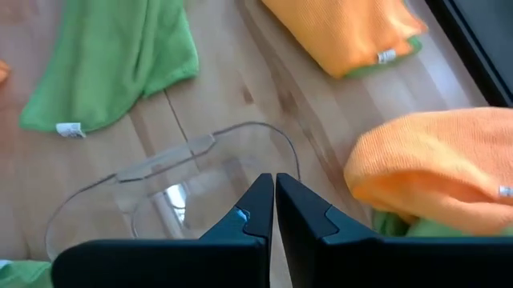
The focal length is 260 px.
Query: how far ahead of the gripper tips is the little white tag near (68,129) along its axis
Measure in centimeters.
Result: about 14.8 cm
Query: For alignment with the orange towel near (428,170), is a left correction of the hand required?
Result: no
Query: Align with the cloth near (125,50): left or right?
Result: left
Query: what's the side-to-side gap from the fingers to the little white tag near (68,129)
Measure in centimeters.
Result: 19.4 cm to the left
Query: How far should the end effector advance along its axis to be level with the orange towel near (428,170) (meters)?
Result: about 0.101 m
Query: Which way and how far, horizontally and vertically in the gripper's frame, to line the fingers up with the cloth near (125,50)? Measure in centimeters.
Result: 14.7 cm to the left, then 5.1 cm up
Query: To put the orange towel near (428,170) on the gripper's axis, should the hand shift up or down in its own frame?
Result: down
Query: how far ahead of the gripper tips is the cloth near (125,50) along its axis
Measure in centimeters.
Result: about 19.4 cm
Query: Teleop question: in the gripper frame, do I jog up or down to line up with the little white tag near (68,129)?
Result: down
